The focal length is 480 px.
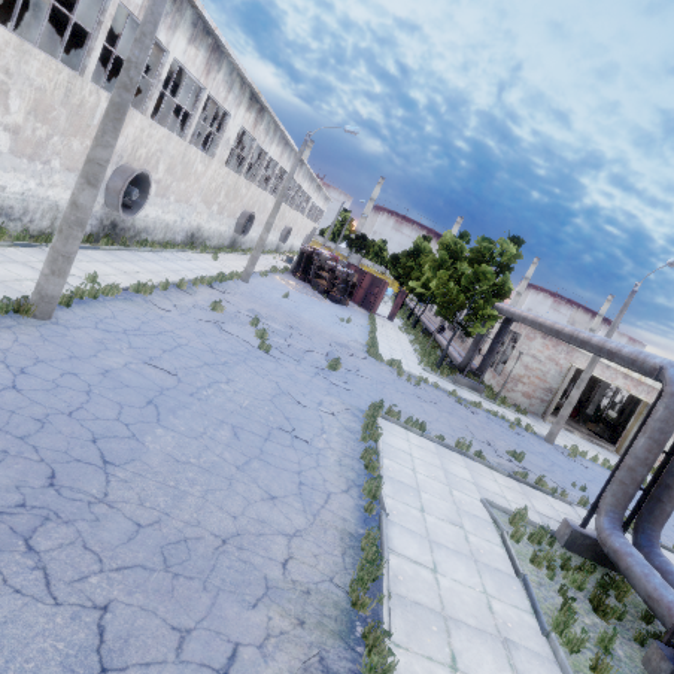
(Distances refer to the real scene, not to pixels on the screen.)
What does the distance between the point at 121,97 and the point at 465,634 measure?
11637 millimetres

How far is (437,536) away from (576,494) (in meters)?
9.94

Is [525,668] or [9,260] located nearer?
[525,668]

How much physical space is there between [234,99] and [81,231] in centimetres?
1900

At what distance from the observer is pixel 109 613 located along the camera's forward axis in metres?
5.06

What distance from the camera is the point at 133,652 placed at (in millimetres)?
4774

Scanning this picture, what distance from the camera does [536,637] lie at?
759 cm

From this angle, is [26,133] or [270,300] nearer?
[26,133]

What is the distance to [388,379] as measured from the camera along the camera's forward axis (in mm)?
20670

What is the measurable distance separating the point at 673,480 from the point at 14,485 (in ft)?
41.5

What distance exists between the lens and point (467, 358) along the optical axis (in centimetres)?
2757

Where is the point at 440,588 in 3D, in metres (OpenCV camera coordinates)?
(1.75, 4.17, 7.79)

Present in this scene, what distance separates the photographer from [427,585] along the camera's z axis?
771cm

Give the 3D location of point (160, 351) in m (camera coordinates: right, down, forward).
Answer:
(-4.32, 0.35, 12.33)

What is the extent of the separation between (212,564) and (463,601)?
4187mm

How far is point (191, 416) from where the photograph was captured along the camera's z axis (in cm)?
977

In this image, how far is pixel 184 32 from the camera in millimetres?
19249

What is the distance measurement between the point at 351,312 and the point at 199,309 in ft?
65.6

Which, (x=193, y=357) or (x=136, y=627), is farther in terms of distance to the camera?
(x=193, y=357)

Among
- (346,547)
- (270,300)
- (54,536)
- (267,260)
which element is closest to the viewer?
(54,536)

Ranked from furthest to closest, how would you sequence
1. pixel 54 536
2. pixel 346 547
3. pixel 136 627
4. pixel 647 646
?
pixel 647 646
pixel 346 547
pixel 54 536
pixel 136 627

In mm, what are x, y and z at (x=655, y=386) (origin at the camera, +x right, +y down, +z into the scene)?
(20406, 3192, 28712)

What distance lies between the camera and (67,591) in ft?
16.8
